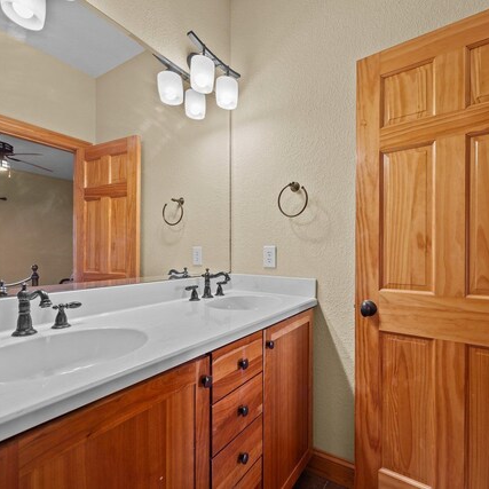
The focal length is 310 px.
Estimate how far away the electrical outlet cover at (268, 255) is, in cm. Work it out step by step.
Endpoints: (269, 245), (269, 268)
True size ≈ 13.0 cm
Size in the image = 268 − 245 = 23 px
Distance from the camera = focal length × true size ÷ size in the image = 310 × 13.0 ÷ 23 = 175.2 cm
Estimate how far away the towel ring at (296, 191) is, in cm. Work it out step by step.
Endpoints: (293, 181), (292, 218)
True size ≈ 19.5 cm
Size in the image = √((293 − 292)² + (218 − 181)²) = 37 px
Distance from the camera = focal length × true size ÷ size in the image = 310 × 19.5 ÷ 37 = 163.4 cm
